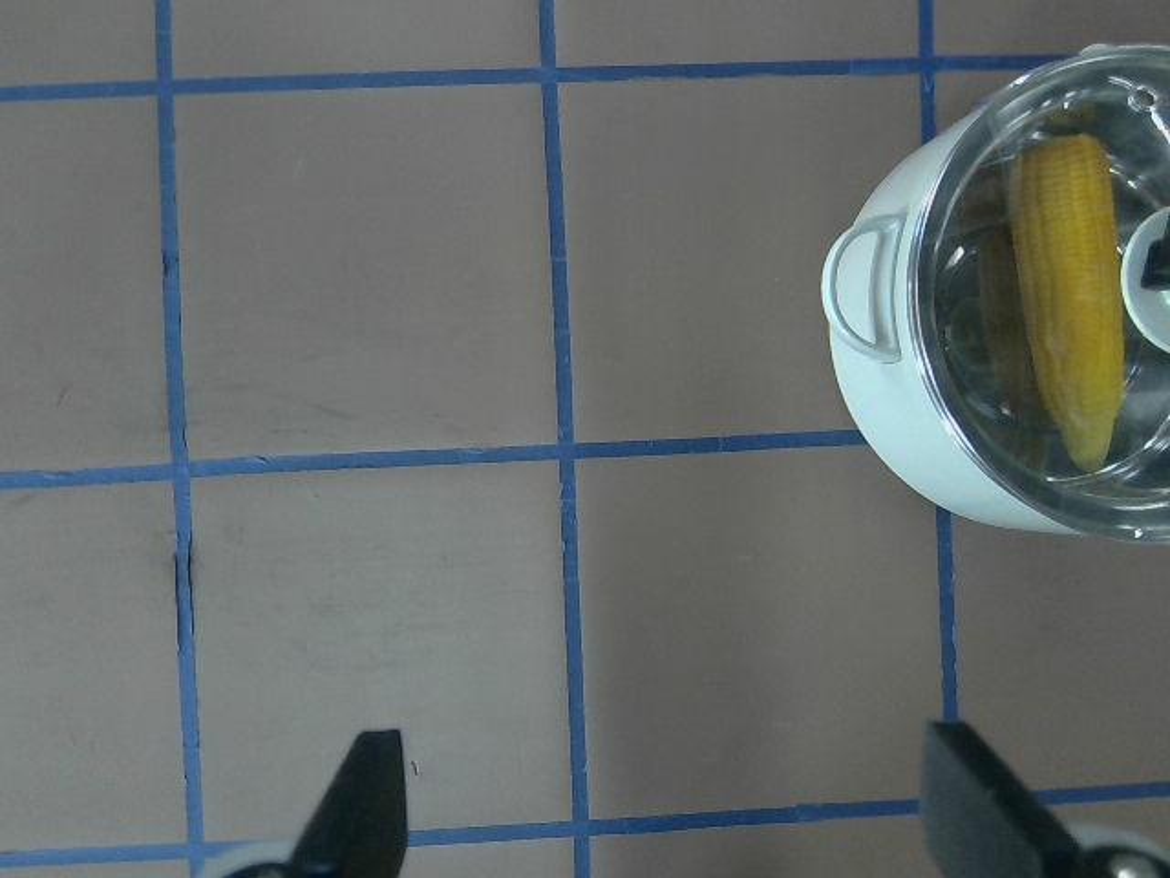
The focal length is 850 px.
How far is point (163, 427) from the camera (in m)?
0.527
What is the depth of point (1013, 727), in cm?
54.1
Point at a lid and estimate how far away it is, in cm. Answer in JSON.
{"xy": [1042, 242], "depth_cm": 46.0}
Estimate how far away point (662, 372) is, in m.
0.536
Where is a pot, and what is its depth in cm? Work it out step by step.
Position in the image: (947, 416)
Edges: (996, 94), (996, 524)
Span in the image = 524 - 94 = 430 px
True span ≈ 22.3 cm
Depth = focal length × true span / span in the image = 850 × 22.3 / 430 = 44.1 cm
